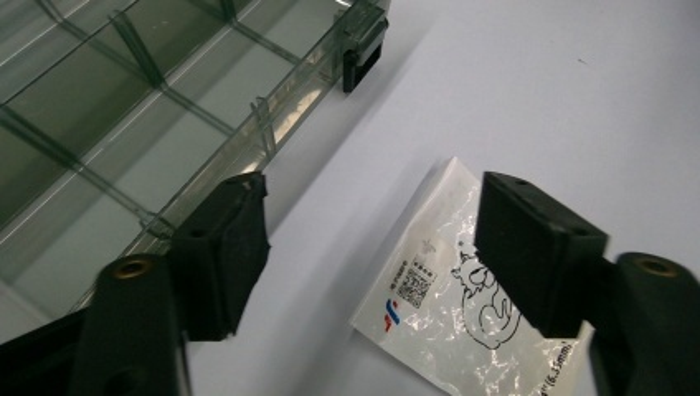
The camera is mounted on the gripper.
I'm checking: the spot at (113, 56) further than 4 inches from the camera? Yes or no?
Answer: yes
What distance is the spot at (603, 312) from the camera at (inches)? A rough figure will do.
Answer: 3 inches
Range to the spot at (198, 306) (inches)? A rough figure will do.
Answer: 3 inches
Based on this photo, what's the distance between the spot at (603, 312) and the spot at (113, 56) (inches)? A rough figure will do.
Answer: 7 inches
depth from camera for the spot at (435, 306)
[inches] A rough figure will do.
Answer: 5 inches
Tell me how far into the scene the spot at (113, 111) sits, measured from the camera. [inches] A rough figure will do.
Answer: 6 inches
